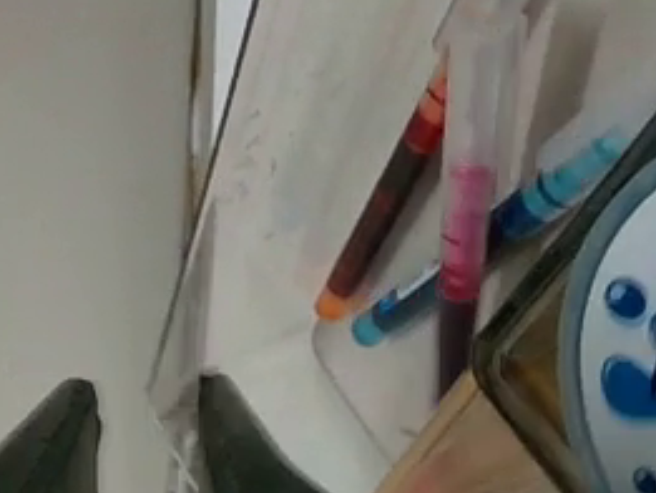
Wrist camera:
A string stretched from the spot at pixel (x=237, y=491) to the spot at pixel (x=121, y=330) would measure 0.34 m.
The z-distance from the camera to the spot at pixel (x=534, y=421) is 0.14 m.
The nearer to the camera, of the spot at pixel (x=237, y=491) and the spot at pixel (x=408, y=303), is the spot at pixel (x=237, y=491).
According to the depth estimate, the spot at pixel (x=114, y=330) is 0.42 m from the camera.
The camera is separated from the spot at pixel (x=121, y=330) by 0.42 m.
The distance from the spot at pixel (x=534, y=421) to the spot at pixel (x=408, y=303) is 0.14 m.
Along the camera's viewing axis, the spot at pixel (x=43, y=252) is 0.38 m out.
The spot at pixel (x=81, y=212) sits 0.38 m from the camera.
